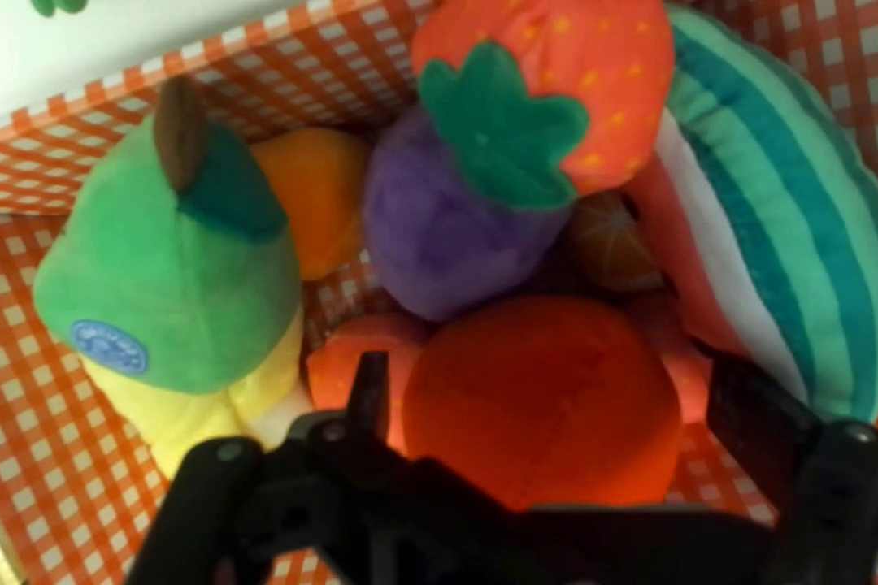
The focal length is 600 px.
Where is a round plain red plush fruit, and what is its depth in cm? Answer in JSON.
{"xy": [544, 409], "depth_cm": 14.2}
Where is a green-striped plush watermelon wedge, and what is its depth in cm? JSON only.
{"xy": [811, 219], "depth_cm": 12.0}
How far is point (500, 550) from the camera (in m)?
0.08
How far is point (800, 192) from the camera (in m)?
0.12
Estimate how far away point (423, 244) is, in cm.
15.8
